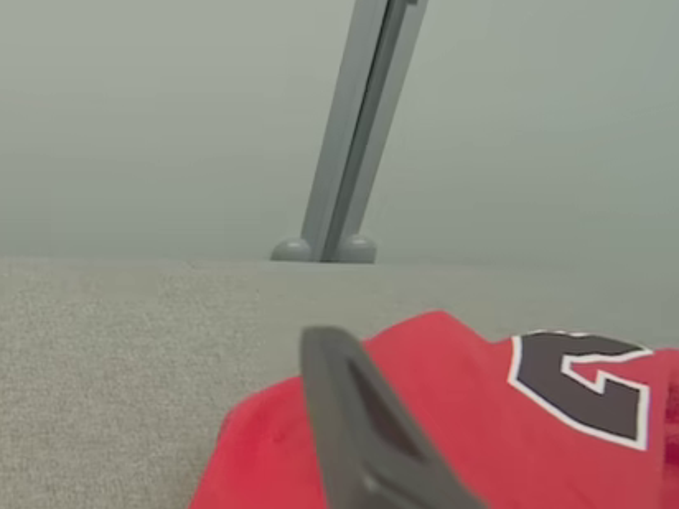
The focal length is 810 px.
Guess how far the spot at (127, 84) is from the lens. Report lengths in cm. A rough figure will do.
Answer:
67 centimeters
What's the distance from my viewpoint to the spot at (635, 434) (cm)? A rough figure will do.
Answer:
26 centimeters
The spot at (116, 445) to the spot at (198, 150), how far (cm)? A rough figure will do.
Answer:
46 centimeters
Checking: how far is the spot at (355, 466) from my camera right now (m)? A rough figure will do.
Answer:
0.08 meters
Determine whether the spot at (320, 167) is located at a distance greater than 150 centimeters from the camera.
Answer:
no
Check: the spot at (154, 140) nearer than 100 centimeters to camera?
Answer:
yes
